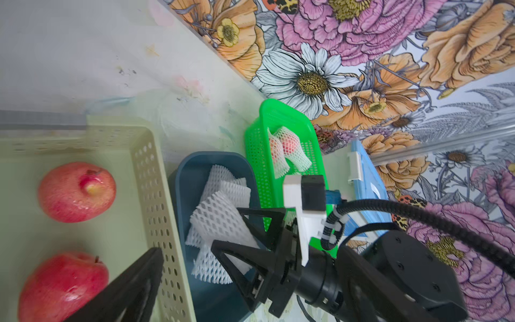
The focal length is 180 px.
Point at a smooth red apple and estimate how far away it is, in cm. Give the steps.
Position in the image: (77, 188)
Edge pixels: (71, 162), (82, 220)
Apparent size = √((82 − 71)² + (220 − 162)²) = 59 px
Physical size ≈ 6.0 cm
Depth = focal length × physical size / apparent size = 180 × 6.0 / 59 = 18.3 cm
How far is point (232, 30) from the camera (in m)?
0.464
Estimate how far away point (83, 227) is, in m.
0.219
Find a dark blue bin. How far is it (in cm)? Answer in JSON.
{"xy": [219, 304], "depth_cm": 30.1}
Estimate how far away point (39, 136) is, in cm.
17.7
